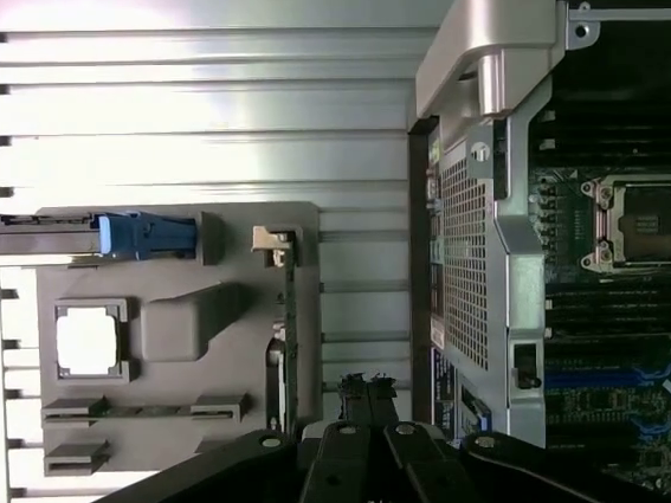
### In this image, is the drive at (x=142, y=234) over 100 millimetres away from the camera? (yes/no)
yes

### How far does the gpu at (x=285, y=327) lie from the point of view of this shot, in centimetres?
28.3

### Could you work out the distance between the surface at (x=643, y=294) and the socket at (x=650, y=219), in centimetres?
5.7

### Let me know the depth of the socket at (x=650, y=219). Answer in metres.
0.346

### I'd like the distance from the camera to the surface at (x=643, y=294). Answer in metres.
0.348

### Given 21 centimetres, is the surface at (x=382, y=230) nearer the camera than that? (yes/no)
no

